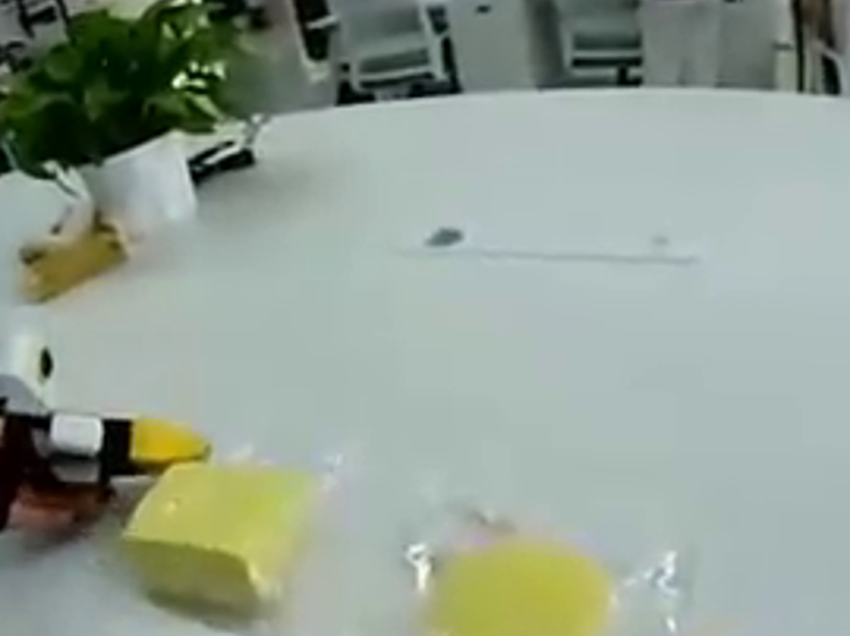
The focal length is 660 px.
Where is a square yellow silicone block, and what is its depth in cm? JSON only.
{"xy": [218, 536], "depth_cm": 33.6}
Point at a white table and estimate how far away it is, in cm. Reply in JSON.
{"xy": [779, 351], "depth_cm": 39.4}
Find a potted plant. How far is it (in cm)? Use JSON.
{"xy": [111, 114], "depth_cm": 74.2}
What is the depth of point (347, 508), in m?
0.389
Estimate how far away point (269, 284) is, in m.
0.663
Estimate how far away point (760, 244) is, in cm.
50.5
